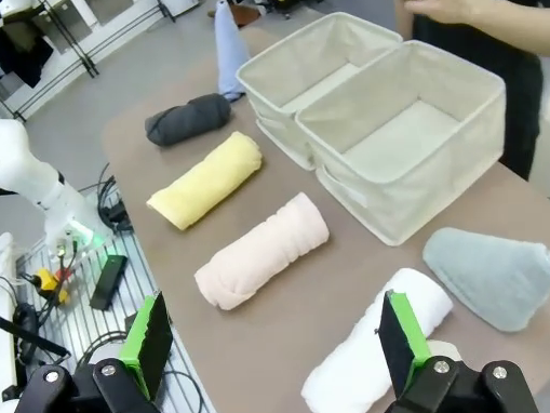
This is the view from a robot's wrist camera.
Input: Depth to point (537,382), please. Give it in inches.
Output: approx. 15.0 in
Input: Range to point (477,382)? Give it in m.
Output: approx. 0.089 m
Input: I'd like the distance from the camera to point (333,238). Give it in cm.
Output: approx. 62.0 cm
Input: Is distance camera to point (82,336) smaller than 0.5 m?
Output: no
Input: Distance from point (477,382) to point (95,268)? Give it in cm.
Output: approx. 104.3 cm
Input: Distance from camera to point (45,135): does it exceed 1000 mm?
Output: yes
